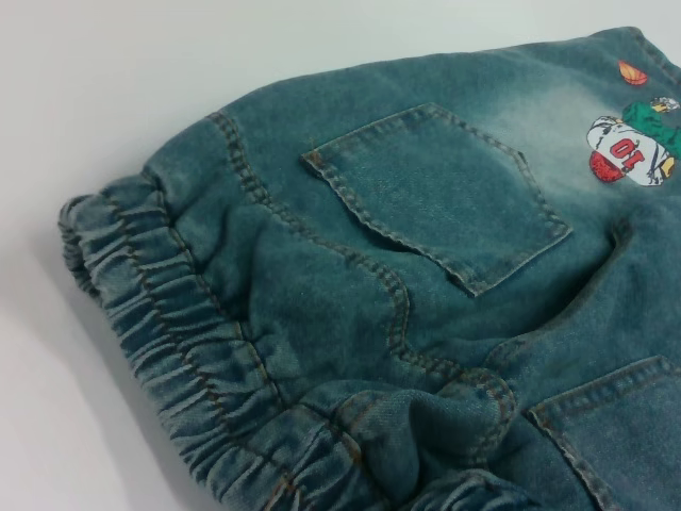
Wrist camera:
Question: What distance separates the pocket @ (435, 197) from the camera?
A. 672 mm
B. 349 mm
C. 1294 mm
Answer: B

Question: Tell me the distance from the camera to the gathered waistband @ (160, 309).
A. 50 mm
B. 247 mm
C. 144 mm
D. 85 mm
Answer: B

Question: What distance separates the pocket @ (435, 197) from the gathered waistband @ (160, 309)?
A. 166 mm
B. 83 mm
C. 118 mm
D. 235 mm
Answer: A

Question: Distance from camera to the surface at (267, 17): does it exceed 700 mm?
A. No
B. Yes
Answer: A

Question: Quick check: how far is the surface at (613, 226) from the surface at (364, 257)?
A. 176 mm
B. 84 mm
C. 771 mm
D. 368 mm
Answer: A

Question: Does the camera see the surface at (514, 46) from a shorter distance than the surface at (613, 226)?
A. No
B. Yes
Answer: A

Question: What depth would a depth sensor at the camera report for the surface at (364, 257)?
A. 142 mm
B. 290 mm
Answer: B

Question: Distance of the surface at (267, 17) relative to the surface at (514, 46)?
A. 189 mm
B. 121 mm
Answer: A

